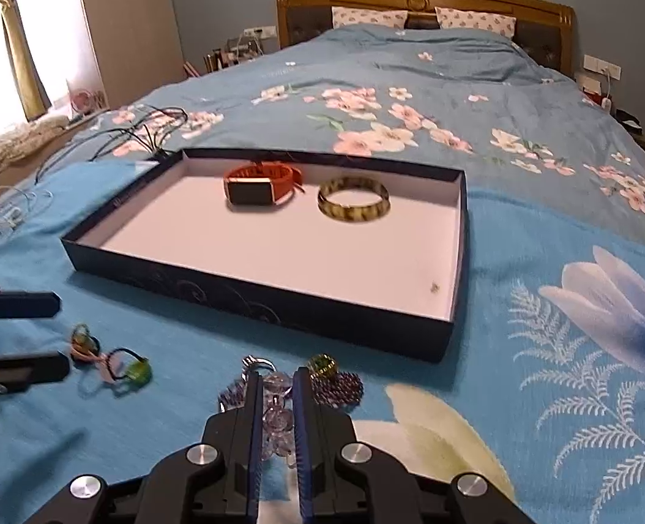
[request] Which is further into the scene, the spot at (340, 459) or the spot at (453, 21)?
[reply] The spot at (453, 21).
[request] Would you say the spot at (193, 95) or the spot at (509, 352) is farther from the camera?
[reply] The spot at (193, 95).
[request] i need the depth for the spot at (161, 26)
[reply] 2266 millimeters.
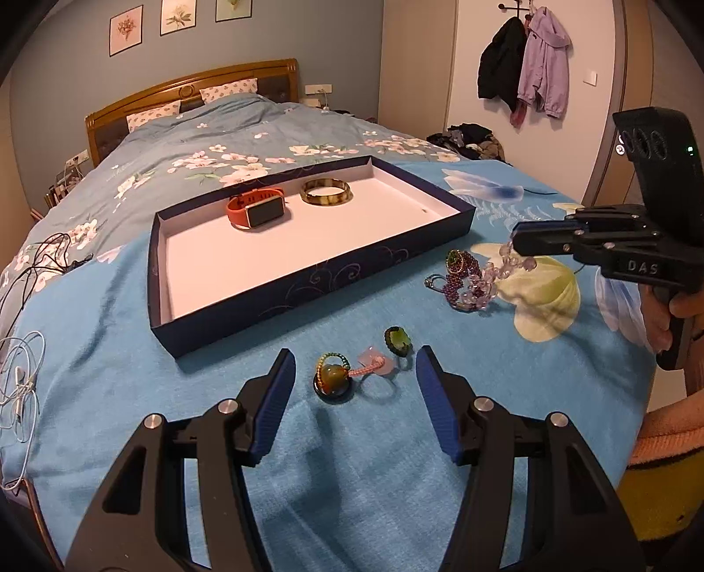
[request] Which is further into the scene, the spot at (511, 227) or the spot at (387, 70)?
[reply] The spot at (387, 70).
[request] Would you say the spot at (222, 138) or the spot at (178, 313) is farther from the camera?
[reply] The spot at (222, 138).
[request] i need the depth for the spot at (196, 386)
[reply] 136 millimeters.
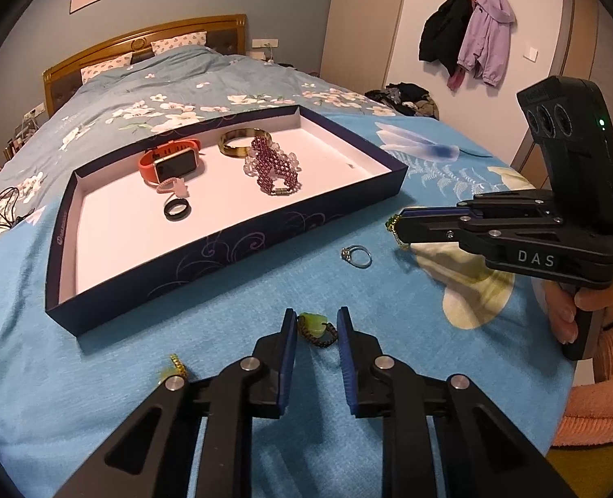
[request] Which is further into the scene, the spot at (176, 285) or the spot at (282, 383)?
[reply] The spot at (176, 285).
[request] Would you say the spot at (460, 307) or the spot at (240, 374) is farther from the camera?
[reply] The spot at (460, 307).
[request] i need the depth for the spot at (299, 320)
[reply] 125 millimeters.
